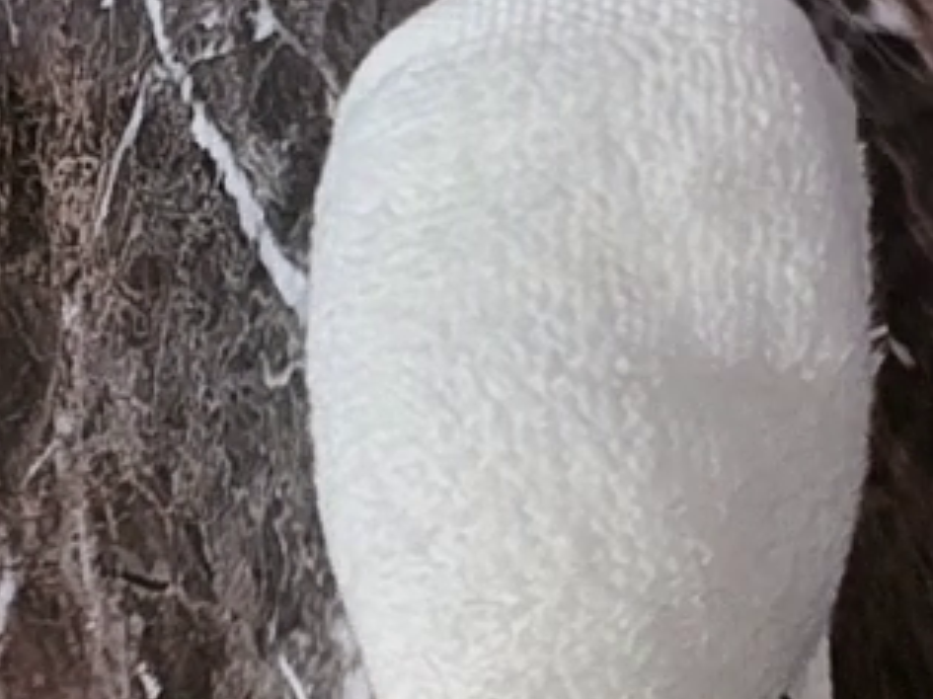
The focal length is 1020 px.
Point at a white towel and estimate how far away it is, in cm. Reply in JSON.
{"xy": [593, 362], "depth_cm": 7.1}
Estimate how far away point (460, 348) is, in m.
0.07
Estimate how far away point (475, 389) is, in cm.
7.2
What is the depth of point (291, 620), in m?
0.15
